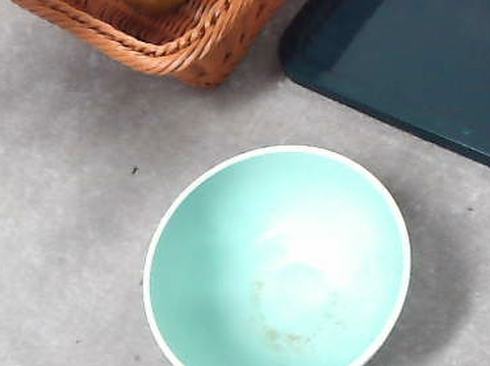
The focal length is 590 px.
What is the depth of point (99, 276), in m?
0.35
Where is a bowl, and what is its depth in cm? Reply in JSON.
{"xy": [279, 260], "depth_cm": 32.1}
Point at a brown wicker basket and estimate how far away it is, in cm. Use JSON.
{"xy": [196, 43], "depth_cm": 31.1}
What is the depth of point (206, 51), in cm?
31.2
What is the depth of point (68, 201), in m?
0.38
